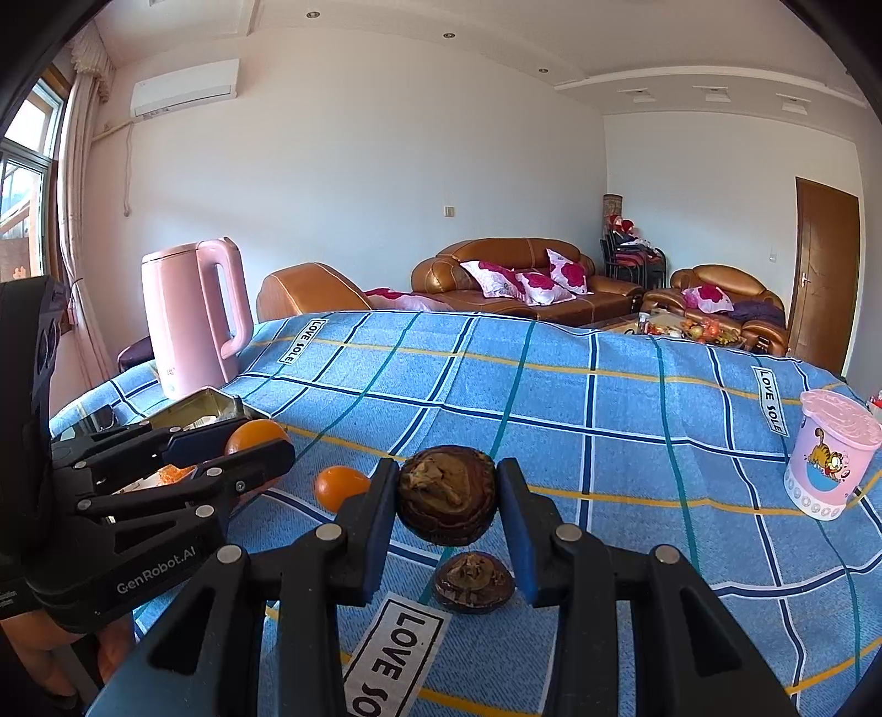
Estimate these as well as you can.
- Looking at the picture, what's the actual width of the dark brown wrinkled fruit at pixel (448,483) in centimeters? Just the number.
= 3.2
